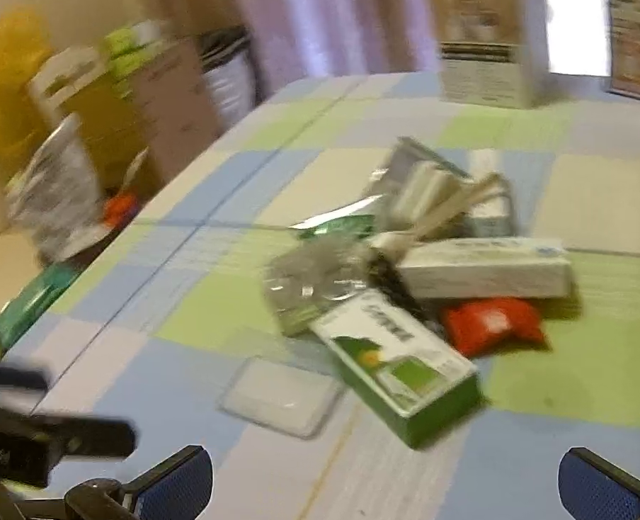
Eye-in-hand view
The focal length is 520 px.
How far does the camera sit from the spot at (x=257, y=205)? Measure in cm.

60.3

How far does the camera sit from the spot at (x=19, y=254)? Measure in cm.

140.5

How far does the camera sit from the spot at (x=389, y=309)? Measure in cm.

35.8

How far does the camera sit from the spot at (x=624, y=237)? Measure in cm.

39.8

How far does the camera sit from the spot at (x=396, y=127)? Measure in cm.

67.4

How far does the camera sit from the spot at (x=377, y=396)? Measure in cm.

30.4

